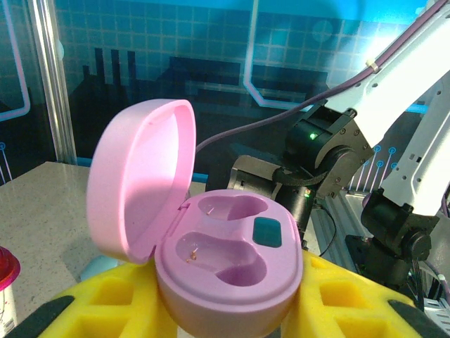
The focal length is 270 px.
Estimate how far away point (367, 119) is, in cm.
28.2
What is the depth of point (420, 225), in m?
0.374
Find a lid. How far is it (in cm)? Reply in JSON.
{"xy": [143, 161], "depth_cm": 8.3}
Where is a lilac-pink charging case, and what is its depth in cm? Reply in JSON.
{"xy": [199, 237], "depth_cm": 7.7}
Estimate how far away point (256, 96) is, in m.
0.671
